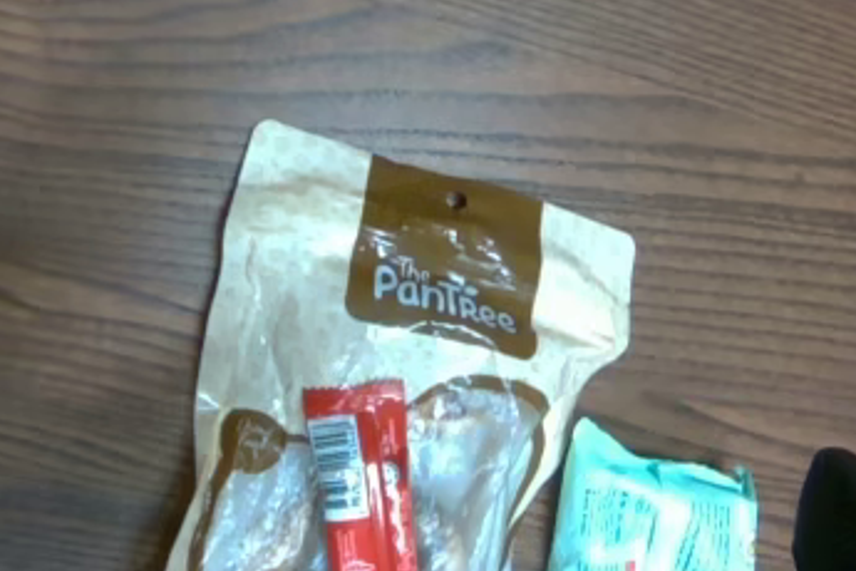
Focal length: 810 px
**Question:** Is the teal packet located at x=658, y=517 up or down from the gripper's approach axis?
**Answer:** Down

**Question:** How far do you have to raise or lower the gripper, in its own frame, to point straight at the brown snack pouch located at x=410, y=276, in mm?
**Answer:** Down by 68 mm

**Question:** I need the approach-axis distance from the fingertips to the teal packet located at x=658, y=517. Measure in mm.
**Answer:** 138 mm

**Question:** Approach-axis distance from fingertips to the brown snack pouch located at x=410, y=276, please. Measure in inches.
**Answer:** 6.5 in

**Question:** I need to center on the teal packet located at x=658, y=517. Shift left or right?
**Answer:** Right

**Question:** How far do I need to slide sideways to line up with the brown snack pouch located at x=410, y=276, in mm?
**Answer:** Right by 17 mm

